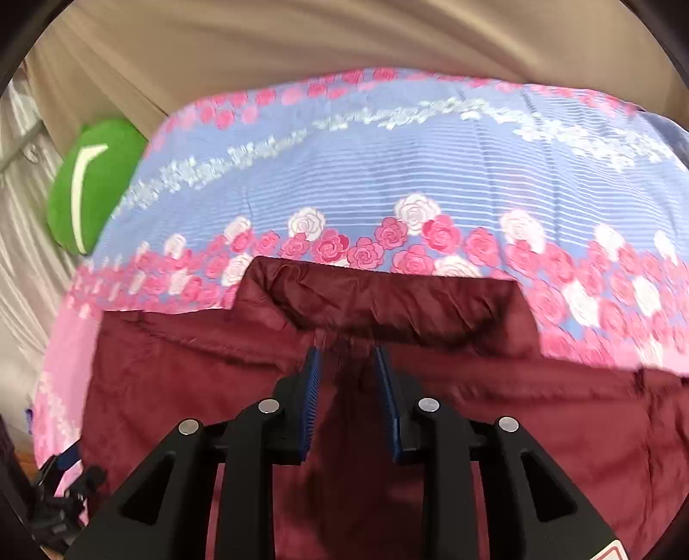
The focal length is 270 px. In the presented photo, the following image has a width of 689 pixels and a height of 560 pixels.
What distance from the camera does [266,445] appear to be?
0.062 meters

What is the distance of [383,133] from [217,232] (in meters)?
0.220

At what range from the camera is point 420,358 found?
0.127m

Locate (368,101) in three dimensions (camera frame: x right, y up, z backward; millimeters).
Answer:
(29, 249, -288)

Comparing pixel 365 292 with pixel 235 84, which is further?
pixel 235 84

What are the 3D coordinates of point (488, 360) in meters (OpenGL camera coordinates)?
(0.072, -0.036, -0.118)

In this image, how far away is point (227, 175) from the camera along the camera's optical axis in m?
0.337

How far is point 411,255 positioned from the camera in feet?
0.667

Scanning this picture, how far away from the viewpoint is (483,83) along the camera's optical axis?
24.9cm

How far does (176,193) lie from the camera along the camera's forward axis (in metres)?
0.358

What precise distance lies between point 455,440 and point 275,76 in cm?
48.7

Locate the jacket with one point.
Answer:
(574, 438)

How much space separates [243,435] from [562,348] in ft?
0.639

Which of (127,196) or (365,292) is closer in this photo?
(365,292)

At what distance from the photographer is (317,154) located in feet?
0.857

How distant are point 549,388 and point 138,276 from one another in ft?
1.493

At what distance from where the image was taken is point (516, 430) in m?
0.059
